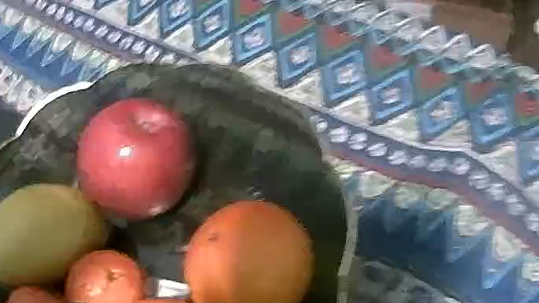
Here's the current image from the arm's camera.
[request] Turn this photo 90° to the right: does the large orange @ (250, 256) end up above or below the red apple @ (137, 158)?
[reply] Below.
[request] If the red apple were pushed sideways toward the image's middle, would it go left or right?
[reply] Right.
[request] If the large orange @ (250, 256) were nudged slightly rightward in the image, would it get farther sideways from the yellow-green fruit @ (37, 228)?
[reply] Yes.
